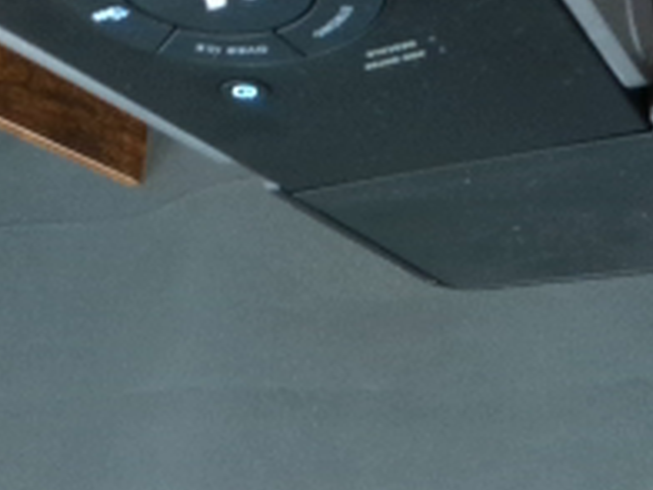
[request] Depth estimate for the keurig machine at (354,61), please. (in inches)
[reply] 8.8 in
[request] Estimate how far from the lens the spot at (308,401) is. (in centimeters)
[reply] 54.9 cm
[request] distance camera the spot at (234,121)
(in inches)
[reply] 10.2 in
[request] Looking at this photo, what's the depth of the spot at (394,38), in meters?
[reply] 0.213 m
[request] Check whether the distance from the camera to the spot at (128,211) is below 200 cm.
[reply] Yes
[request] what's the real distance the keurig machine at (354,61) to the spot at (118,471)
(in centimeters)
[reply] 43.6 cm
